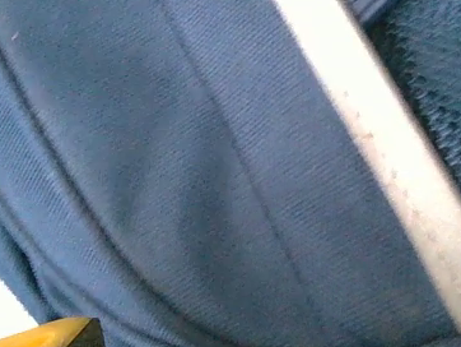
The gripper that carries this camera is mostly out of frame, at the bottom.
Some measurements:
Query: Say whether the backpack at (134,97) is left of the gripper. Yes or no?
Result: Yes.
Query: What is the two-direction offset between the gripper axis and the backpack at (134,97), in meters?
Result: It's 0.029 m left and 0.040 m up.
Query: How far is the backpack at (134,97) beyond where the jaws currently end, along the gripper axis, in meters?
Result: 0.023 m ahead.
